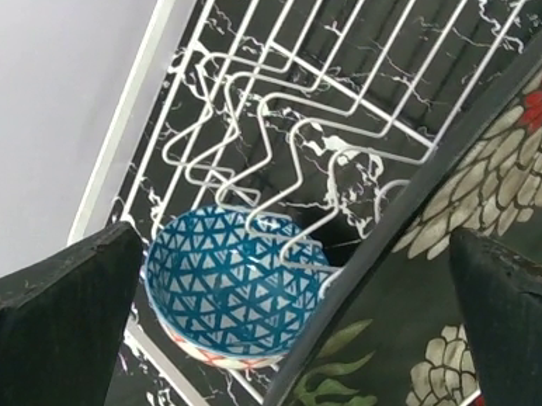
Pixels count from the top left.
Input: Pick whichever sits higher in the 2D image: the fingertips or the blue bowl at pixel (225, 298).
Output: The fingertips
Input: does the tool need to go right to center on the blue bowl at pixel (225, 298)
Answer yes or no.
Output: No
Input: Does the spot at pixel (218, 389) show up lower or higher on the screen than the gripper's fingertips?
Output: Lower
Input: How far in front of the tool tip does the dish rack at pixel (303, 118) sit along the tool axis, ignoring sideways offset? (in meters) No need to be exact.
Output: 0.21
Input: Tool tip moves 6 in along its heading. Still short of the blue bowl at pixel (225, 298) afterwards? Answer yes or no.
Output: No
